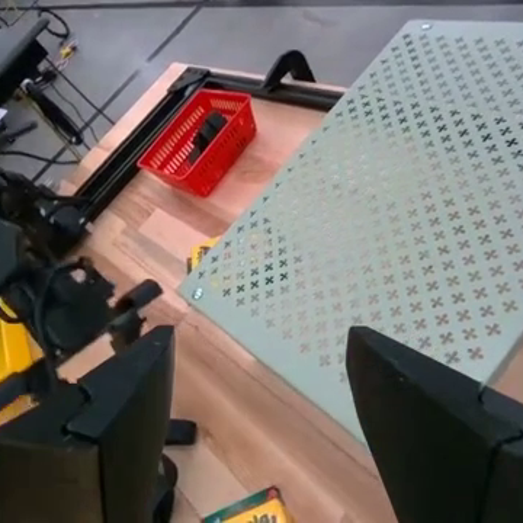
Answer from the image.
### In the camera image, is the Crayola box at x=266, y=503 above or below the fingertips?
In the camera image, the Crayola box at x=266, y=503 is below the fingertips.

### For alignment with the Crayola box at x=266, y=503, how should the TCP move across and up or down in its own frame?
Shift 2.7 cm right and 24.2 cm down.

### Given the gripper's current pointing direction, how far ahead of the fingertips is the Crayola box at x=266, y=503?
Close to 17.7 cm.

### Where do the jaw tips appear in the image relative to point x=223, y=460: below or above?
The jaw tips appear above point x=223, y=460 in the image.

